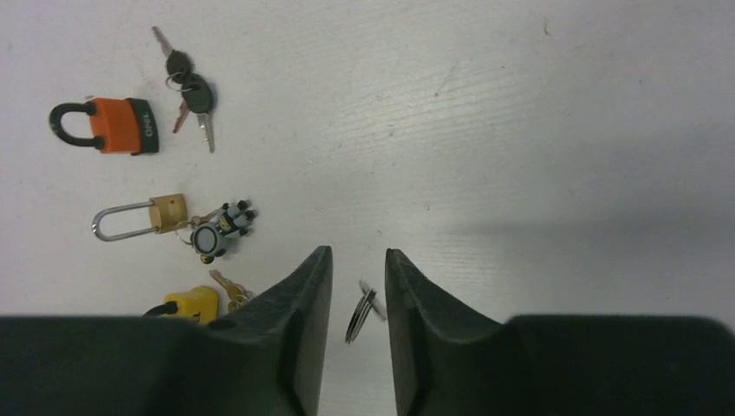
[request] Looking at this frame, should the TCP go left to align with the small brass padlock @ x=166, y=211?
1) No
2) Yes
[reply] 2
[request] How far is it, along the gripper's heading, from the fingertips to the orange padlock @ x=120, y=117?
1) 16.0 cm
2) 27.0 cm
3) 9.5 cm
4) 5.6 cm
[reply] 1
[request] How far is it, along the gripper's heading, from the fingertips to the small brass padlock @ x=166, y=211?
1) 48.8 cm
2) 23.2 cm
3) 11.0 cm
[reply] 3
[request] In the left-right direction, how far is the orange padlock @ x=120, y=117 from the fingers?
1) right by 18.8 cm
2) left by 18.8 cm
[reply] 2
